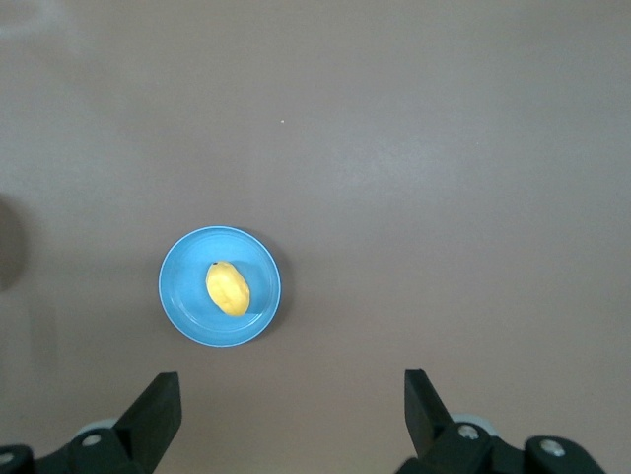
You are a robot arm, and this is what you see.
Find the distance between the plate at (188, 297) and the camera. Close to 63.0 centimetres.
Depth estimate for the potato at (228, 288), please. Its depth is about 57.2 centimetres.
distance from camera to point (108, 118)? It's roughly 61.2 centimetres from the lens.
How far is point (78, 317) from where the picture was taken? 64.4 centimetres or so.
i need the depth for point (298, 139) Estimated at 60.9 centimetres.
